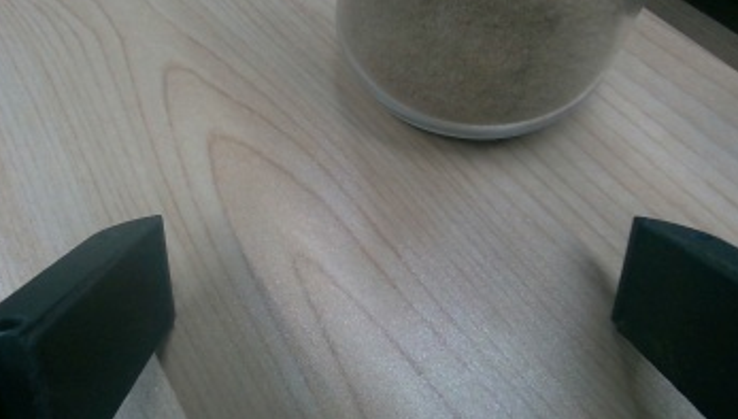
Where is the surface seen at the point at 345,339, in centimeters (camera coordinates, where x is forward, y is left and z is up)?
(10.7, 0.5, -3.0)

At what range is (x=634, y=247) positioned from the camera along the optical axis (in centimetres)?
8.7

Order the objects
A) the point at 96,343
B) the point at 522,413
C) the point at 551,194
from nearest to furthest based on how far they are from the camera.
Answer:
the point at 96,343, the point at 522,413, the point at 551,194

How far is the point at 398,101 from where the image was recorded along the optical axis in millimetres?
127

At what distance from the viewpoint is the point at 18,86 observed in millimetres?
137

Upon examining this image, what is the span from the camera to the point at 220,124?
0.133 meters

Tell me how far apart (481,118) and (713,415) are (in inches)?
3.09

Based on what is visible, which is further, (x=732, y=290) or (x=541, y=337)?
(x=541, y=337)

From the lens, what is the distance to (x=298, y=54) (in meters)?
0.146

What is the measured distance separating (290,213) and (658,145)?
0.106 m

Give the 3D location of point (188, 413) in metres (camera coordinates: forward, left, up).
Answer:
(0.099, 0.039, -0.044)

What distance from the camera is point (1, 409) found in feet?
0.176

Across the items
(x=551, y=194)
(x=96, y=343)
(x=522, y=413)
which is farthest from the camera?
(x=551, y=194)

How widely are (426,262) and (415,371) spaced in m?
0.026

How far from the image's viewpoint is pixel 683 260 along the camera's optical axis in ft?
0.246

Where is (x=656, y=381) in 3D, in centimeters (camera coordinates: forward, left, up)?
(10.2, -6.2, -3.7)

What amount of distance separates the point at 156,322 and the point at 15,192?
2.93 inches

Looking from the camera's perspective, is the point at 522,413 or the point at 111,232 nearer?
the point at 111,232

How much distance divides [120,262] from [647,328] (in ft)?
0.293

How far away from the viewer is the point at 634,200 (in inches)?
4.99

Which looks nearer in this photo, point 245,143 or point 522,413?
point 522,413

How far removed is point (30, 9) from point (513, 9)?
6.25 inches

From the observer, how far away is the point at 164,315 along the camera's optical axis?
0.090m
